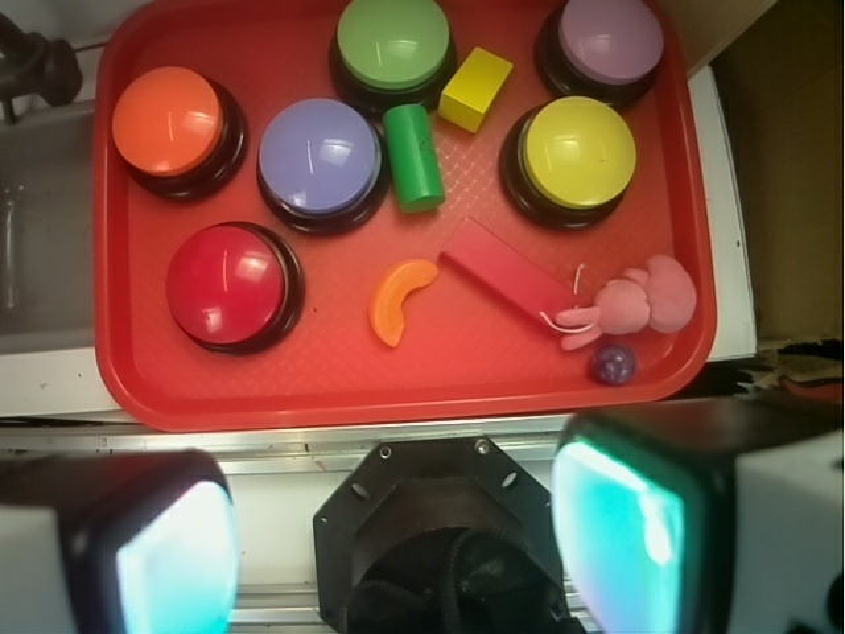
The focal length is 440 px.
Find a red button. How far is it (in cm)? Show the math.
Position in the image: (231, 284)
Opposite edges: (167, 288), (303, 288)
Span in pixels = 303 − 167 = 136 px
Physical span ≈ 8.0 cm
Depth = focal length × physical span / span in pixels = 440 × 8.0 / 136 = 25.9 cm
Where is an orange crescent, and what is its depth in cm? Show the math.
Position in the image: (387, 296)
Opposite edges: (377, 335), (419, 259)
Span in pixels = √((419 − 377)² + (335 − 259)²) = 87 px
Physical span ≈ 5.6 cm
Depth = focal length × physical span / span in pixels = 440 × 5.6 / 87 = 28.3 cm
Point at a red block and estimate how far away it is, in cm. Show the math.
Position in the image: (507, 276)
Opposite edges: (452, 235), (560, 311)
Span in pixels = √((560 − 452)² + (311 − 235)²) = 132 px
Physical span ≈ 8.5 cm
Depth = focal length × physical span / span in pixels = 440 × 8.5 / 132 = 28.3 cm
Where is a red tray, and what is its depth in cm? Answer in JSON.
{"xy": [132, 382], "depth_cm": 27.5}
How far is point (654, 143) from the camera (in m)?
0.304
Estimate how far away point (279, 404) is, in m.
0.279
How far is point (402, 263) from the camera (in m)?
0.282
